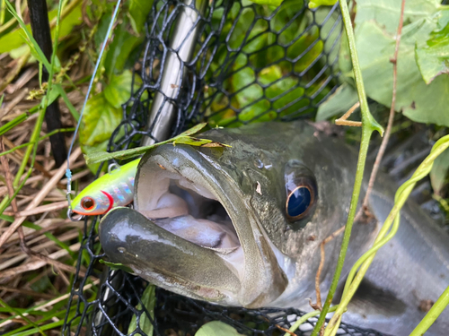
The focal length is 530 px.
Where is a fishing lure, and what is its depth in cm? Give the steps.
Position in the image: (107, 192)
Edges: (75, 212), (139, 160)
Span in the image = √((139 − 75)² + (212 − 160)²) = 82 px
Physical span ≈ 4.2 cm
Depth = focal length × physical span ÷ span in the image = 530 × 4.2 ÷ 82 = 27.1 cm
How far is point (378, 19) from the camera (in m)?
0.339
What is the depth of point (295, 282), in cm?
29.3
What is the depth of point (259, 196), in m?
0.253
